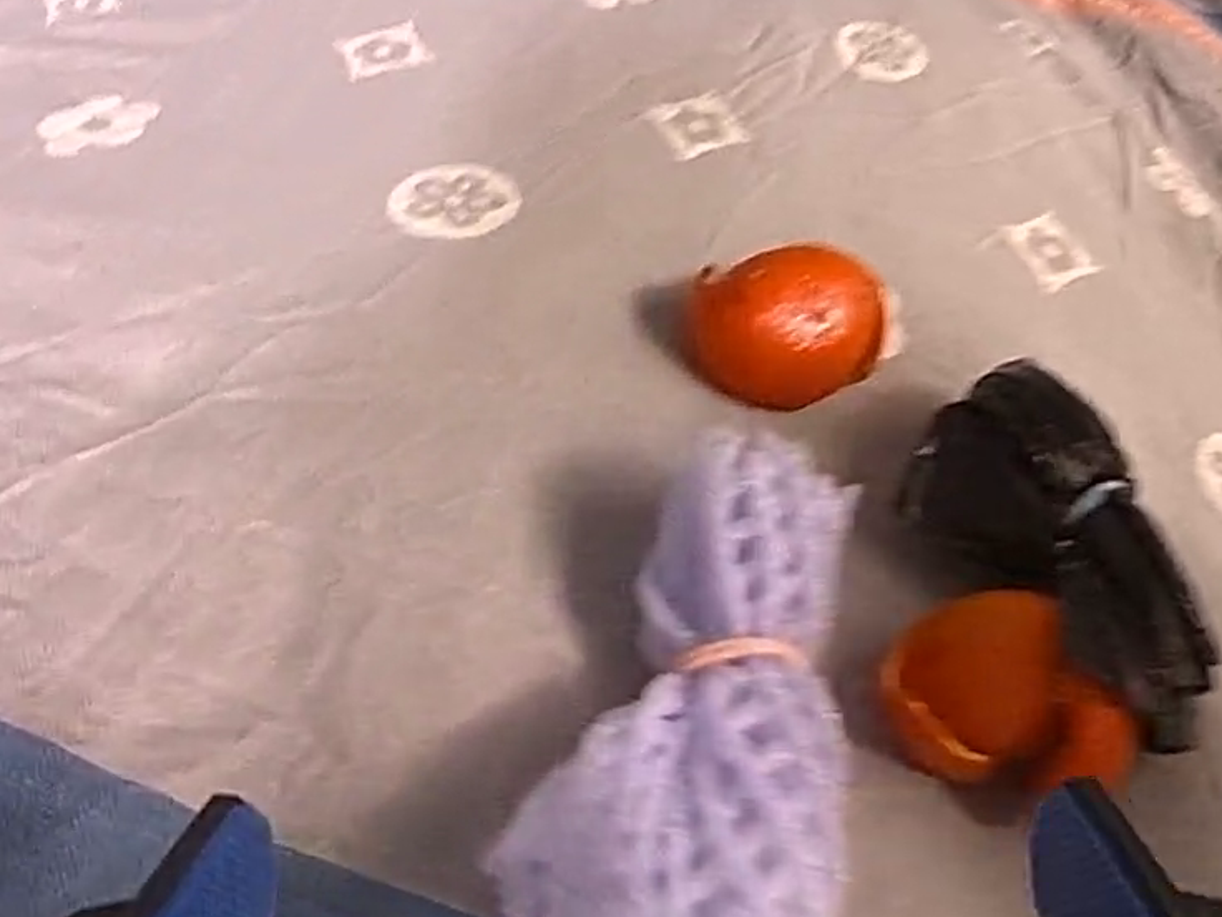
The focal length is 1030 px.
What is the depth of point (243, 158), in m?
0.325
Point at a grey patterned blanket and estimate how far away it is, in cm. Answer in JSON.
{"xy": [155, 193], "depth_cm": 30.4}
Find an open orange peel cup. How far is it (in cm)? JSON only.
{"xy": [993, 691], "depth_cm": 20.8}
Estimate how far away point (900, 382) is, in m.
0.315
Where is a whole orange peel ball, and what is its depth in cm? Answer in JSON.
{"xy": [789, 346], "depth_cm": 28.2}
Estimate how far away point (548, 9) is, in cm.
42.1
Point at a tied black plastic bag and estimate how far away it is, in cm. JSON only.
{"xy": [1068, 525], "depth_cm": 24.5}
